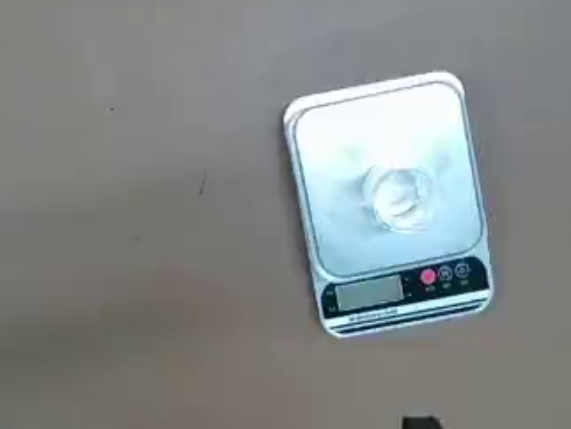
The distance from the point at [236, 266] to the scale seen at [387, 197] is 0.140 m.
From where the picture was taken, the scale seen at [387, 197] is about 0.559 m away.
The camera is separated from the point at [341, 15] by 0.562 m.
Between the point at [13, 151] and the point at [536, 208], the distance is 0.445 m.
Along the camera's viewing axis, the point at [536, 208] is 0.597 m out.
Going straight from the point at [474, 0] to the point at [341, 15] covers 0.110 m.
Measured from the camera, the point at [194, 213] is 0.579 m away.
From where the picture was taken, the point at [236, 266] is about 0.589 m away.
